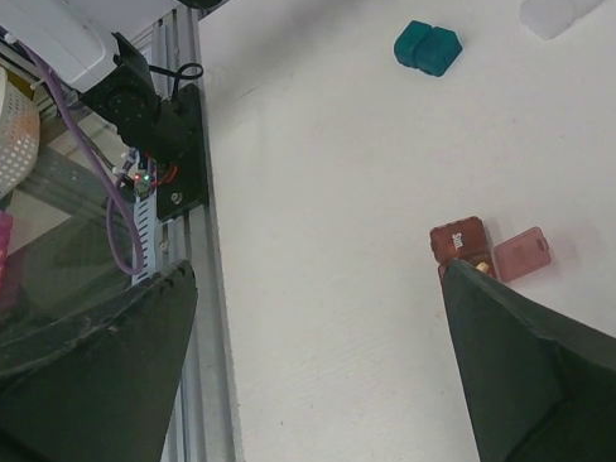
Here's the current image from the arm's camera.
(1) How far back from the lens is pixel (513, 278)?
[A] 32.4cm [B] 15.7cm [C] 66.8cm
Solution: [A] 32.4cm
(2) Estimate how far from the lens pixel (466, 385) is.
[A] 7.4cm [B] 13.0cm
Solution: [B] 13.0cm
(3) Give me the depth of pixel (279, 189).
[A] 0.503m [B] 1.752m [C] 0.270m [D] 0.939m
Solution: [A] 0.503m
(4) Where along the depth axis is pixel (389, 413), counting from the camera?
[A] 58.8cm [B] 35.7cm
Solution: [B] 35.7cm
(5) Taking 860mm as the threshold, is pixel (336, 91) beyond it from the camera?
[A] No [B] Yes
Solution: [A] No
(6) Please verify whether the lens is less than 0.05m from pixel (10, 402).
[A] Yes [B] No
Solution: [B] No
